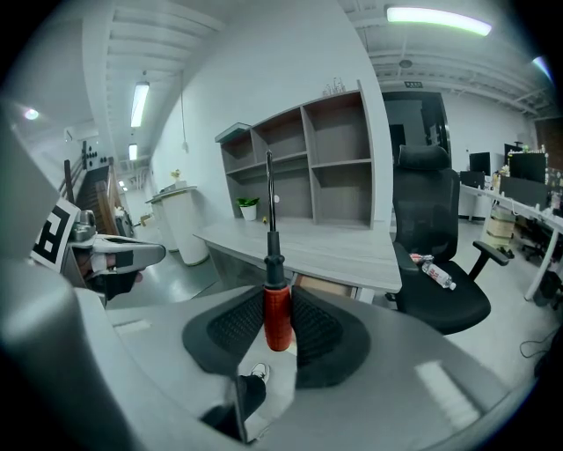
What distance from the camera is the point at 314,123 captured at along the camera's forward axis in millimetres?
565

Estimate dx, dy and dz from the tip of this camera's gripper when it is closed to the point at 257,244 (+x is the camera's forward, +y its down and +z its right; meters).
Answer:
(0.416, 0.039, -0.085)

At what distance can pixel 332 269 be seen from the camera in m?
0.314

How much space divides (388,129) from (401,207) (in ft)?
1.530

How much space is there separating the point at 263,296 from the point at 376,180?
2.158 ft

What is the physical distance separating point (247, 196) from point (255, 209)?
0.650 feet

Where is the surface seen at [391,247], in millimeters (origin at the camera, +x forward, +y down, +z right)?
(341, 83, 349)

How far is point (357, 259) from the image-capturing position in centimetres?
33.3

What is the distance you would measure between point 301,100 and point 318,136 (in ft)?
0.744

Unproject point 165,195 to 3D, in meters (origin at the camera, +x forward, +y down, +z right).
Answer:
(0.945, -0.224, -1.003)

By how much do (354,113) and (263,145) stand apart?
1.676 ft

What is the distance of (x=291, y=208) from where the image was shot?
81.2 cm

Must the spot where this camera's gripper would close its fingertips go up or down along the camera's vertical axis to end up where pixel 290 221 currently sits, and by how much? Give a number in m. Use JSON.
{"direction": "up", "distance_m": 0.053}

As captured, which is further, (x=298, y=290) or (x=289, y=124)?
(x=289, y=124)

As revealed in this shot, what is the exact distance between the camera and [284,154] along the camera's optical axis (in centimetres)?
71.4

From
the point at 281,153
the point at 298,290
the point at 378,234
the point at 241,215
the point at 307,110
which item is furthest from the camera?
the point at 241,215

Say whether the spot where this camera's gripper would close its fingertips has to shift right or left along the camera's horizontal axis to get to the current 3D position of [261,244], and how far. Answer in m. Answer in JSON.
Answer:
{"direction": "left", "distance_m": 0.066}

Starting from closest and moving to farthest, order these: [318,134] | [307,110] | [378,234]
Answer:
1. [378,234]
2. [307,110]
3. [318,134]

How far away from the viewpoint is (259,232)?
0.652 metres

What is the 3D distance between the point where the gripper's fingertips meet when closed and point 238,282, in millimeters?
1044

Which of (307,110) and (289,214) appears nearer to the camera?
(307,110)

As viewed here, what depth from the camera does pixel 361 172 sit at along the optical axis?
0.536 metres

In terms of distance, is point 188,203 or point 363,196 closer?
point 363,196

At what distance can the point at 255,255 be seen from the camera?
1.468 feet

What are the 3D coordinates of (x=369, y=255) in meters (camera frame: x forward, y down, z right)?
(0.338, 0.097, 0.260)

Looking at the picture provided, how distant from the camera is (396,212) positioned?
642 millimetres

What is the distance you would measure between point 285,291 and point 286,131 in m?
0.790
